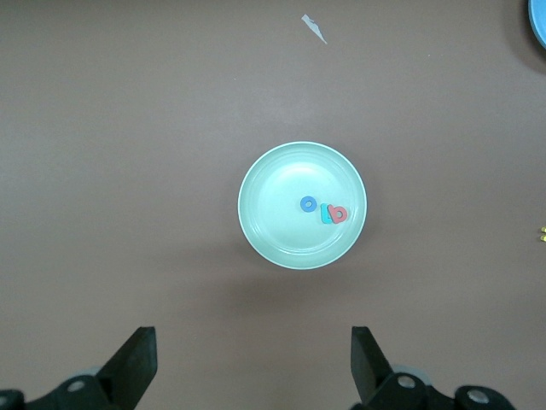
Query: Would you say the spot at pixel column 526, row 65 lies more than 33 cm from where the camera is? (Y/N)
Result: Y
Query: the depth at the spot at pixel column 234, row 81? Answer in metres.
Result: 0.510
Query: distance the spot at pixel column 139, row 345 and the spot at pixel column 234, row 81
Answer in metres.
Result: 0.454
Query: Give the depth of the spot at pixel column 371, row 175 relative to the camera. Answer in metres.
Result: 0.526
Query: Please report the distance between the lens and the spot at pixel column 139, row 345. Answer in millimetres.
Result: 132
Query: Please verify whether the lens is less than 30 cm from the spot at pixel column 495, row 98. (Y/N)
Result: N
